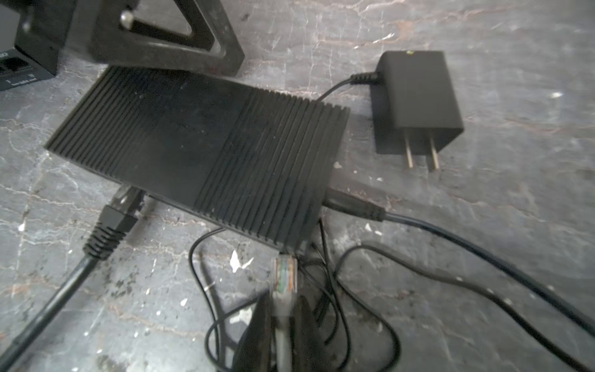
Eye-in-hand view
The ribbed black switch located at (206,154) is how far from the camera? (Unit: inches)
Its depth is about 4.1 inches.
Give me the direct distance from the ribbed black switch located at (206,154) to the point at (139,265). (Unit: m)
My estimate is 0.067 meters.
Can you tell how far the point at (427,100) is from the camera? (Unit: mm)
107 millimeters.
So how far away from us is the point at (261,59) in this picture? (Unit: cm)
15.6 centimeters, roughly.
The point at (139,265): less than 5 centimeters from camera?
No
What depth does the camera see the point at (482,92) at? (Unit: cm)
13.8 centimeters from the camera.
